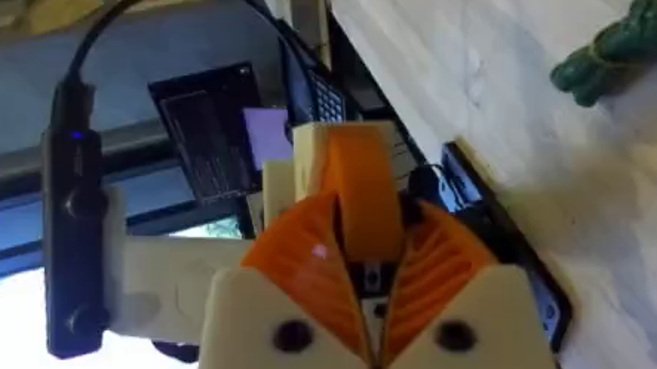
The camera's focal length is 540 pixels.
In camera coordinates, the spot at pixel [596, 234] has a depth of thirty-three centimetres.
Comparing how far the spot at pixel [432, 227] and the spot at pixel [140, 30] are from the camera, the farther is the spot at pixel [140, 30].
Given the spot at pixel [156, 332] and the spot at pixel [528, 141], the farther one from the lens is the spot at pixel [528, 141].
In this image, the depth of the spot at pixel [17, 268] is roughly two hundred seventy-seven centimetres.
